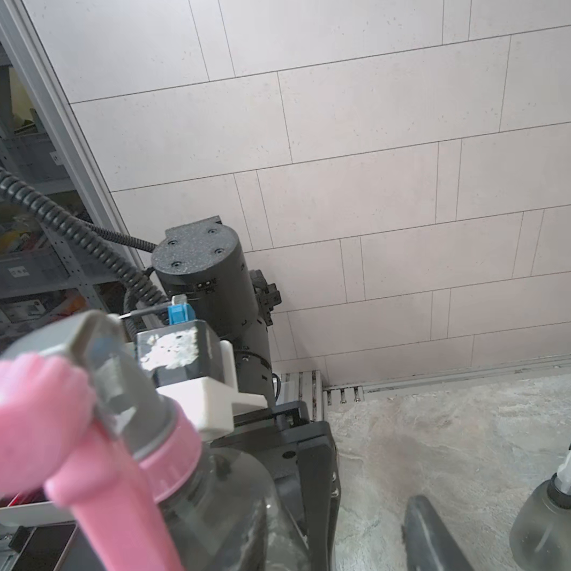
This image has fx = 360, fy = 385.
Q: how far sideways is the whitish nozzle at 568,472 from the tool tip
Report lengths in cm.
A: right by 26.2 centimetres
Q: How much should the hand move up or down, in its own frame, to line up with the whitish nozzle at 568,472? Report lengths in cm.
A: down by 25.3 centimetres
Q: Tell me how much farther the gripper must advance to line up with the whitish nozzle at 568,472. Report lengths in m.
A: 0.227 metres
